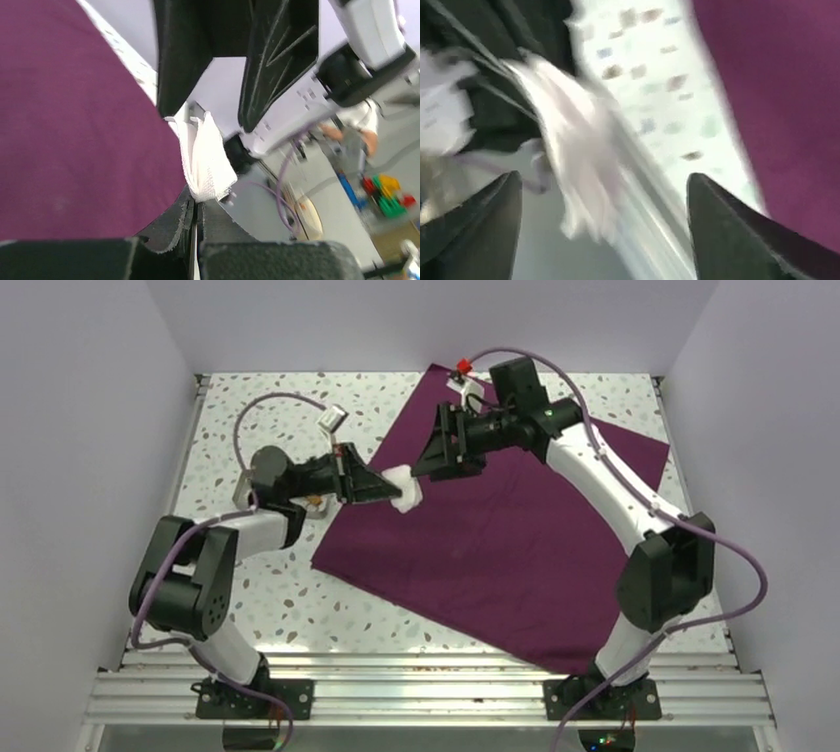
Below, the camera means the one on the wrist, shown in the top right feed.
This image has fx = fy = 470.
1. Estimate how much forward motion is left before the fingertips come level with the blurred gauze seen at column 575, row 142. Give it in cm.
2.1 cm
2. If you want to line up with the blurred gauze seen at column 575, row 142, is it a left or a right move?
A. right B. left
B. left
